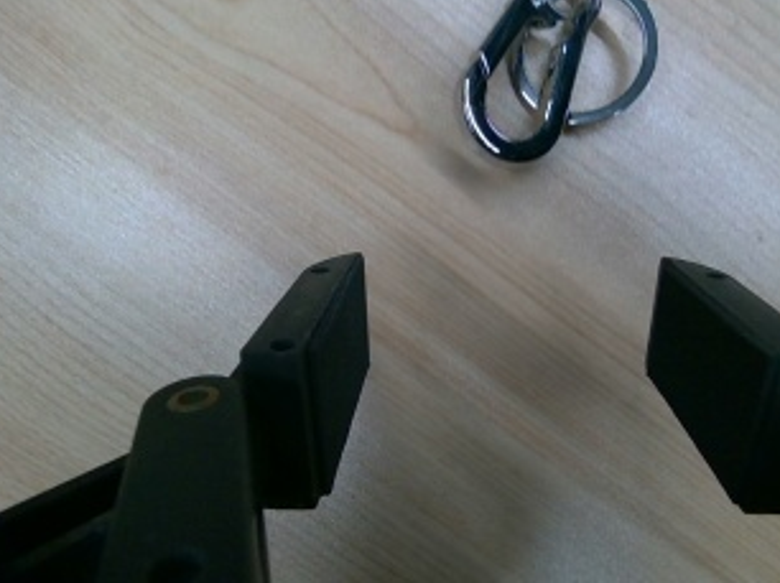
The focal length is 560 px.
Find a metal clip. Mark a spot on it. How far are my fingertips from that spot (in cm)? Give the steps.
Where the fingertips would meet: pixel (506, 309), depth ≈ 11.2 cm
Metal clip: pixel (528, 16), depth ≈ 11.4 cm
Ahead = object depth − fingertip depth = 11.4 − 11.2 = 0.2 cm
Right of the fingertips ≈ 0.5 cm
Down from the fingertips ≈ -6.1 cm
Distance = √(ahead² + right² + down²) = √(0.2² + 0.5² + (-6.1)²) = 6.1 cm
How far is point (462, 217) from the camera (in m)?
0.12
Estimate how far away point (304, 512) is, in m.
0.12
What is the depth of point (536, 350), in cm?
12.4
